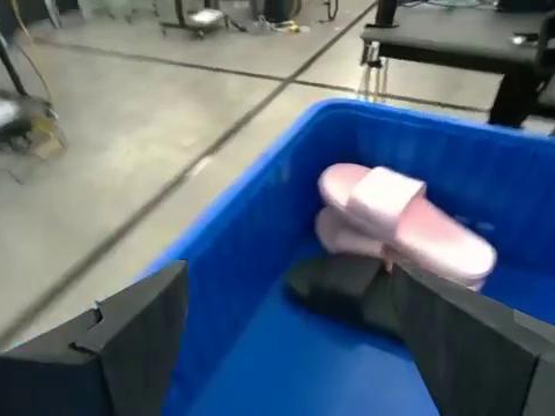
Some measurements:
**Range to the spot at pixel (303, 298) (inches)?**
20.5 inches.

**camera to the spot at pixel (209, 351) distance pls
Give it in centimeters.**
41.7 centimeters.

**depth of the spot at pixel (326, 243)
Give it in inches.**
23.3 inches.

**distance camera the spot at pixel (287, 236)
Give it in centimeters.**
54.1 centimeters.

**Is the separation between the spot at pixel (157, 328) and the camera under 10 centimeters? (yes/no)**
Yes.

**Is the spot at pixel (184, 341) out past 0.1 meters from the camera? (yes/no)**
Yes.

